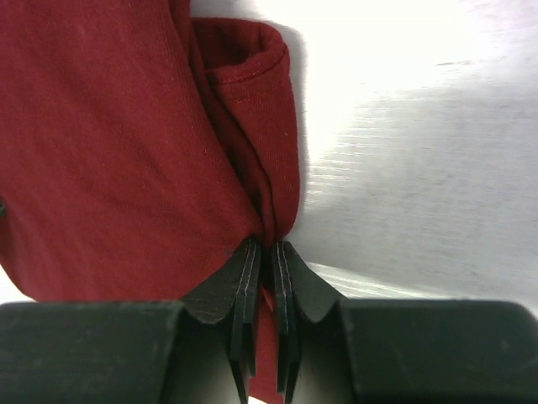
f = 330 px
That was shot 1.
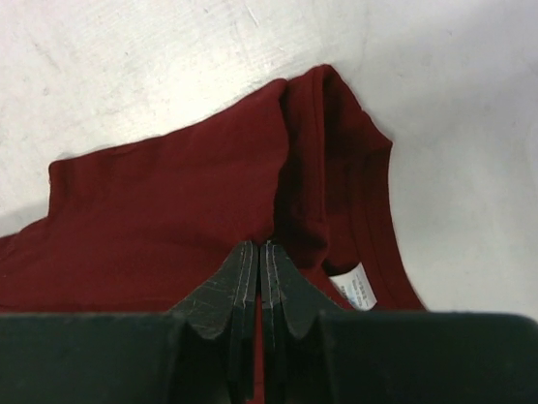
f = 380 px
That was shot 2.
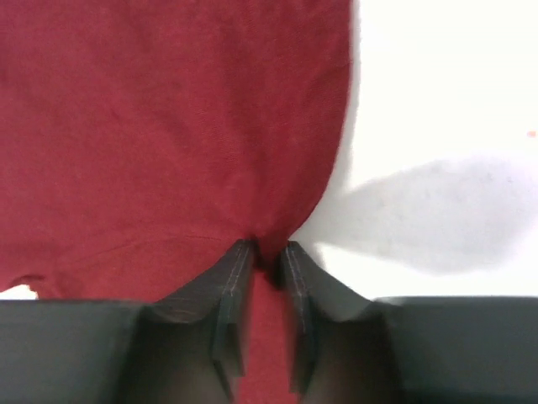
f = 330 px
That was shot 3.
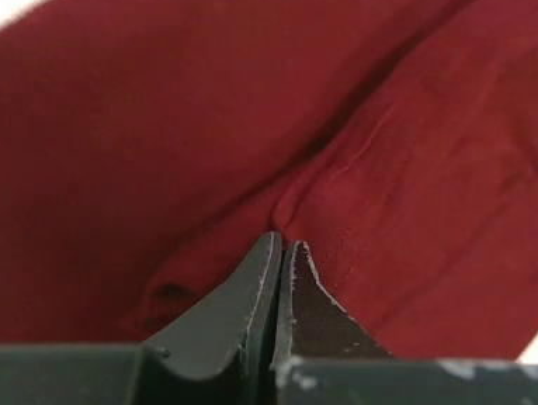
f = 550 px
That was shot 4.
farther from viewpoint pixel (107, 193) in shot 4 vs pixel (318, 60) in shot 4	Pixel (318, 60) in shot 4
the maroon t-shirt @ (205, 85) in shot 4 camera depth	7 inches
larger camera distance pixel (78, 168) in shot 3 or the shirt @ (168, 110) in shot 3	Pixel (78, 168) in shot 3
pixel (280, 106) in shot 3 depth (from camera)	5 inches
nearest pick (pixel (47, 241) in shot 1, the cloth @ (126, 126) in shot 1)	The cloth @ (126, 126) in shot 1
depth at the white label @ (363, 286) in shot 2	10 inches
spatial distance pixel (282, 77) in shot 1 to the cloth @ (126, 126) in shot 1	3 inches
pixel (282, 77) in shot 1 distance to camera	4 inches
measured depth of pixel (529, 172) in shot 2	9 inches
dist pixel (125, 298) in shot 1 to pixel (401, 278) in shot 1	6 inches
